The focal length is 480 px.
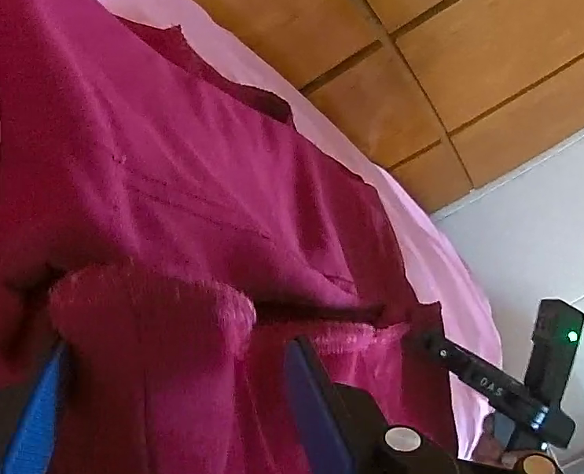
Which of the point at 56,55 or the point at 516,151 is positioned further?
the point at 516,151

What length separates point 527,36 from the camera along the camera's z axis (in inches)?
31.94

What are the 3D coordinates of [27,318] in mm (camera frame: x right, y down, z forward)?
(-77, 25, 126)

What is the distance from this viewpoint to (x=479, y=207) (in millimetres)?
1305

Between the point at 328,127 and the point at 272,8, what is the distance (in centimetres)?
22.6

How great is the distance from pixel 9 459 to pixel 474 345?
925 millimetres

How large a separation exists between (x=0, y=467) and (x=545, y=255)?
1.381m

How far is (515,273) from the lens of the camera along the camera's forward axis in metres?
1.247

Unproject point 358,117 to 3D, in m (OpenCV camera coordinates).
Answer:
(0.132, -0.222, 0.894)

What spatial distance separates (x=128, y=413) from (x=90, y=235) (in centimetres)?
5.4

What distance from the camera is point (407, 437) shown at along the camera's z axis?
0.275 feet

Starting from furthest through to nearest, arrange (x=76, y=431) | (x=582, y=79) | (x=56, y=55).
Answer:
(x=582, y=79) > (x=56, y=55) > (x=76, y=431)

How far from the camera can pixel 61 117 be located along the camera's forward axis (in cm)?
14.7

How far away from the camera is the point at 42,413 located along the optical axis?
0.284 ft

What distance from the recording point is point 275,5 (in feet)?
2.004

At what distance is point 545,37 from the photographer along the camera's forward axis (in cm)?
82.7

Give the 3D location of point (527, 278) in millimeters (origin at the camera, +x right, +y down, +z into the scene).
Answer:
(662, 113, 1230)

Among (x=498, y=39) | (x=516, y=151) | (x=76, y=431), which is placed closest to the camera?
(x=76, y=431)

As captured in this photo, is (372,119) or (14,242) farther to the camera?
(372,119)

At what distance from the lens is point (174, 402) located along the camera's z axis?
0.112 m

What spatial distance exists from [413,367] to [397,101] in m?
0.607

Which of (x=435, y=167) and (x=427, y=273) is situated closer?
(x=427, y=273)

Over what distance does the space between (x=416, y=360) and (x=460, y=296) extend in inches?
23.95
